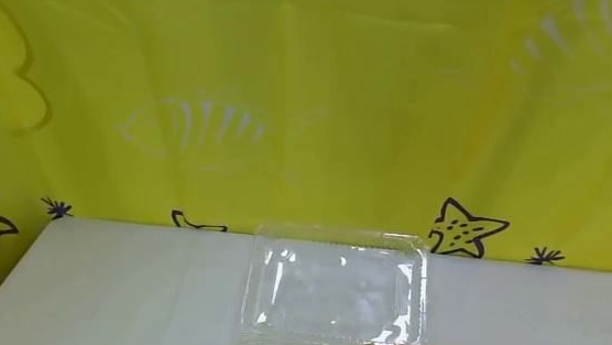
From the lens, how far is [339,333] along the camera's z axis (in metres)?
0.482

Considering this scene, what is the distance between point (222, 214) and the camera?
0.635m

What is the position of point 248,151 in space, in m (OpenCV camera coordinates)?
(-0.062, -0.024, 0.568)

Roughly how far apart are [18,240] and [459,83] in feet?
1.824

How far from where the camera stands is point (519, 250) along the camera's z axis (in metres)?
0.607

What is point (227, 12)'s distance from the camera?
47.4 centimetres

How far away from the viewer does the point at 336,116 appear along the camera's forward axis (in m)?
0.527

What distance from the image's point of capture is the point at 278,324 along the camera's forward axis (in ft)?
1.599

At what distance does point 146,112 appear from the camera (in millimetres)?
538

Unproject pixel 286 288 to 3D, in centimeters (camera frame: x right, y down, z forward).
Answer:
(-1.9, 12.7, 50.4)

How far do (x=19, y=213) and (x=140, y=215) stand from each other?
15.3 cm

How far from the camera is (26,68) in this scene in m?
0.521

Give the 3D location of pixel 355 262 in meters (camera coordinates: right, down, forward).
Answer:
(0.050, 0.100, 0.520)

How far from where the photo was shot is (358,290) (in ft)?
1.663

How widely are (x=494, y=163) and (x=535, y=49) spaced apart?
0.127 m
